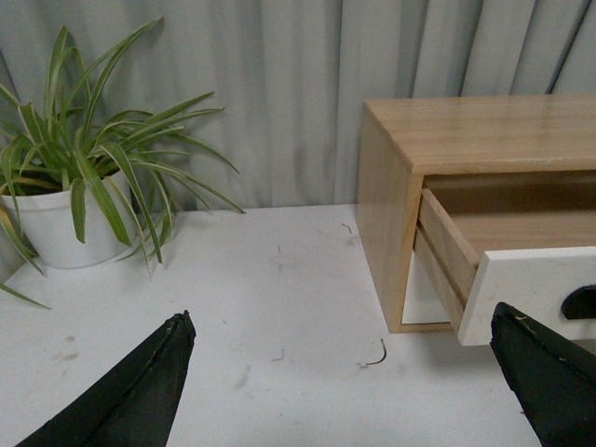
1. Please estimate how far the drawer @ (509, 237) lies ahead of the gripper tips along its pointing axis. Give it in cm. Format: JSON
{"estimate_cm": 22.8}
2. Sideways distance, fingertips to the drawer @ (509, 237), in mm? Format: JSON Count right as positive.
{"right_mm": 197}
